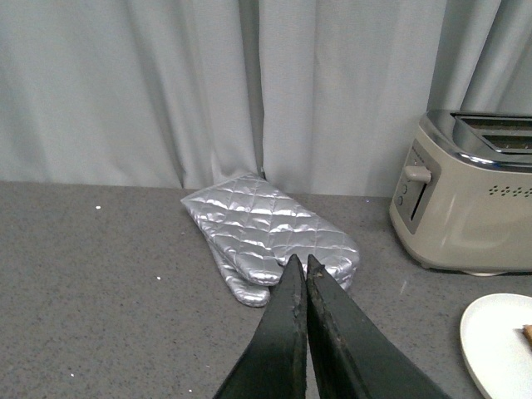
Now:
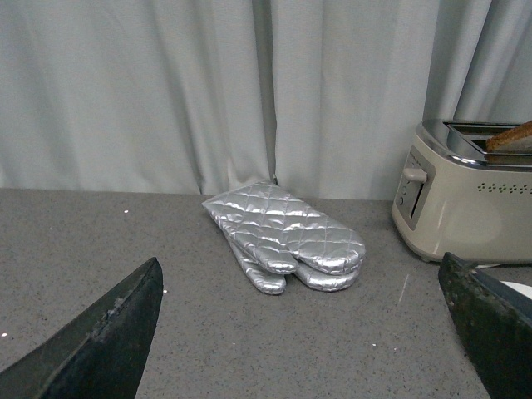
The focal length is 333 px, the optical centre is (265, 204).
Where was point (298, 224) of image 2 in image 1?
[286, 226]
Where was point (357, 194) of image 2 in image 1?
[352, 189]
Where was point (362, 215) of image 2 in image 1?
[357, 214]
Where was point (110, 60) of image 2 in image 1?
[74, 36]
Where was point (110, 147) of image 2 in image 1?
[79, 136]
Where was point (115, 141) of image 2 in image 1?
[85, 129]
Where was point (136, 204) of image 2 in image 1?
[110, 199]
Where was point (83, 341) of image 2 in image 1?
on the gripper
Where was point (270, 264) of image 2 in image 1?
[252, 274]
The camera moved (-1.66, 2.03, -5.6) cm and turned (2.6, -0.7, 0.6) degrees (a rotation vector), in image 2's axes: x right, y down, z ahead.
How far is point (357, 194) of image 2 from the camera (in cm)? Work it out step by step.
In image 1: (352, 189)
Lens distortion: small
Without the rotation = (352, 189) rotated by (-2.6, 0.7, -0.6) degrees = (356, 203)
Shift in y = 203 - 194 = 9 px, too small to triangulate
Depth ≈ 68.4 cm
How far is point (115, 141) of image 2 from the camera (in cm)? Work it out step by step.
In image 1: (85, 129)
Lens distortion: small
Without the rotation = (85, 129) rotated by (-2.6, 0.7, -0.6) degrees = (91, 147)
Shift in x = 91 - 115 = -24 px
Pixels from centre = 91 - 265 = -174 px
Depth = (focal length · move right - pixels from centre · move ahead) / shift = (333 · (-1.66) - (-174) · (-5.6)) / (-24) = (-552.78 - 974.4) / (-24) = -1527.18 / (-24) = 63.6 cm
